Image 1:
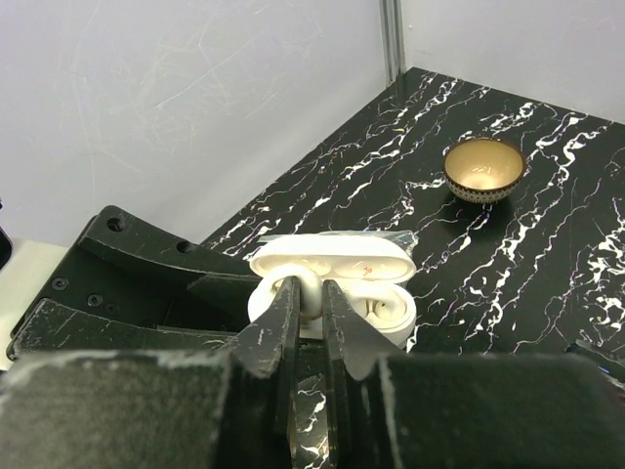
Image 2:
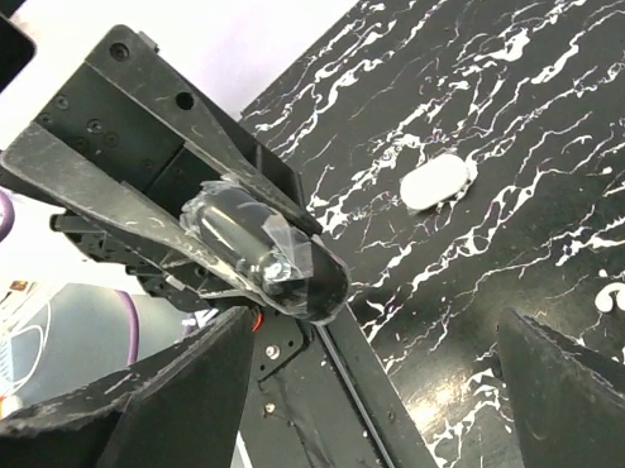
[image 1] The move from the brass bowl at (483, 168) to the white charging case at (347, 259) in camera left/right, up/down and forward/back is 24.2 centimetres to the left, 11.5 centimetres down and 43.2 centimetres back.
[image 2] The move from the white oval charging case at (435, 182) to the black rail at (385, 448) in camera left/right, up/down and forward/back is 4.8 centimetres to the left, 23.4 centimetres down and 4.4 centimetres back.
